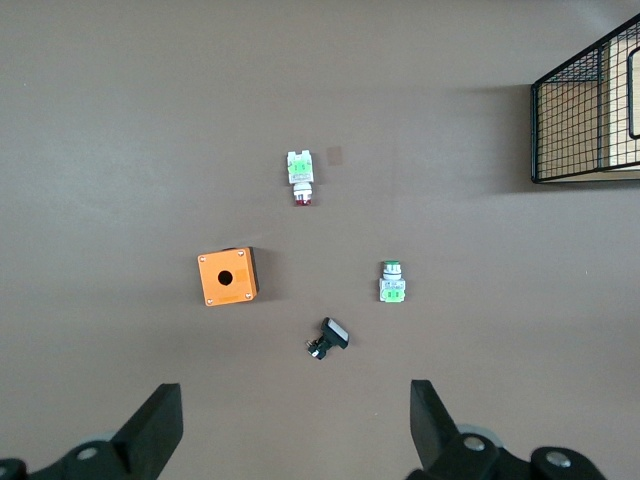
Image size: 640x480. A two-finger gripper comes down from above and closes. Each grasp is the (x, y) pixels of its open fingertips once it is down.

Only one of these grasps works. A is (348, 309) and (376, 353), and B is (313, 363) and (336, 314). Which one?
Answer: B

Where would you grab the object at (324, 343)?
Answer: [[309, 326], [354, 350]]

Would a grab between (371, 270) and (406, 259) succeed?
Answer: Yes

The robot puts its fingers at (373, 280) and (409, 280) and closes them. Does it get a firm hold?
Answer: Yes

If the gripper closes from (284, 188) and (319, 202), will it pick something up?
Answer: Yes

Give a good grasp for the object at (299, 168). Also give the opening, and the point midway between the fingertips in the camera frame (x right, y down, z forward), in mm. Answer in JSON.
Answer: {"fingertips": [[284, 179], [318, 177]], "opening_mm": 55, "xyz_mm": [-34, -104, 614]}

